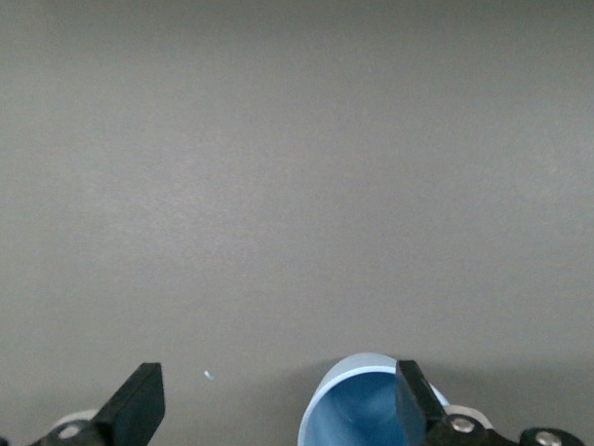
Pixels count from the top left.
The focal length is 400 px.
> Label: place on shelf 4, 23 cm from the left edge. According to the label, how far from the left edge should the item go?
23 cm
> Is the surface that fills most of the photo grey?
Yes, the surface is grey.
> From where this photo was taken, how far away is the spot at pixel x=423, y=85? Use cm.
31.3
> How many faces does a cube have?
Six faces
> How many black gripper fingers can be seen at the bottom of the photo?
There are two black gripper fingers.
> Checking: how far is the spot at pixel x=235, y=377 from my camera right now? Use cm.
29.6
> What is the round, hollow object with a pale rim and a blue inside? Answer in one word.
Cup
